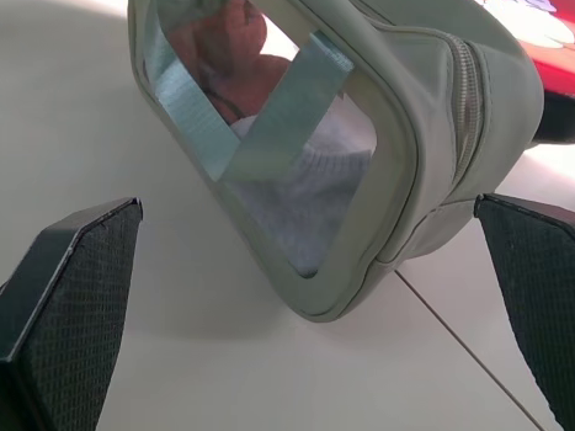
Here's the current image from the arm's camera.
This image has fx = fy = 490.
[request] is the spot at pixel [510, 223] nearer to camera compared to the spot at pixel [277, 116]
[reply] yep
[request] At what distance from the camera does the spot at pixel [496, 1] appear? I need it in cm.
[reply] around 39.6 centimeters
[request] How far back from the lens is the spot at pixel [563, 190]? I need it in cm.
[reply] around 36.6 centimeters
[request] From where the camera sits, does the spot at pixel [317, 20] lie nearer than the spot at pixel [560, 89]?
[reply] yep
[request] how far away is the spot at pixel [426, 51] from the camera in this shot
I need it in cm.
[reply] around 16.6 centimeters
